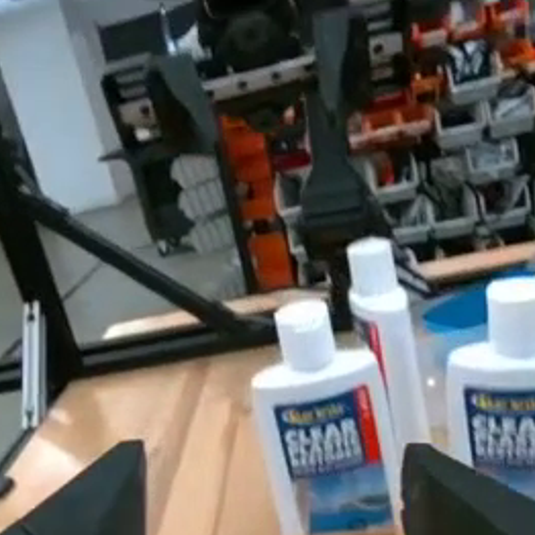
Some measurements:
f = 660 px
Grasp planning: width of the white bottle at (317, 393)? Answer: 0.066 m.
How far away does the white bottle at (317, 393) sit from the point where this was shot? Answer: 0.329 m.
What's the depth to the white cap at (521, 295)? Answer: 0.282 m.
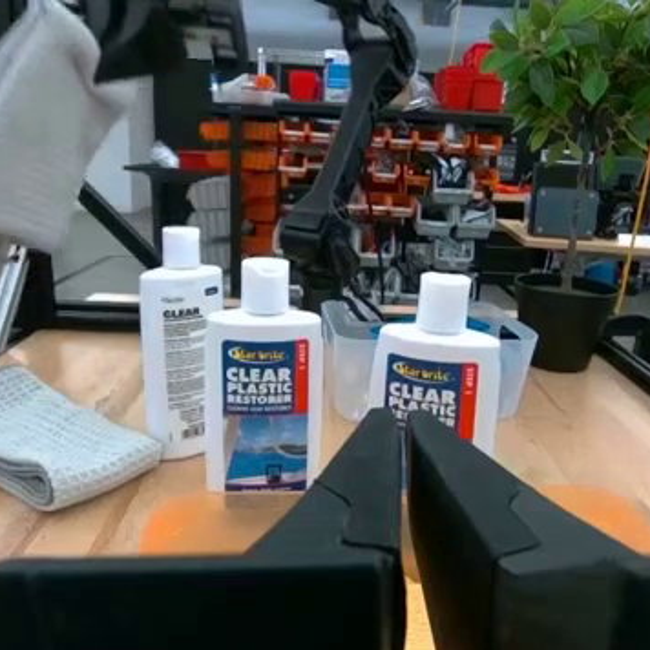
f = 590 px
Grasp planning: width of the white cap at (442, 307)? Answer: 0.025 m.
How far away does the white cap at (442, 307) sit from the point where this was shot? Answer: 0.308 m.
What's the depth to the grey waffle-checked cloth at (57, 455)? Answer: 0.412 m.
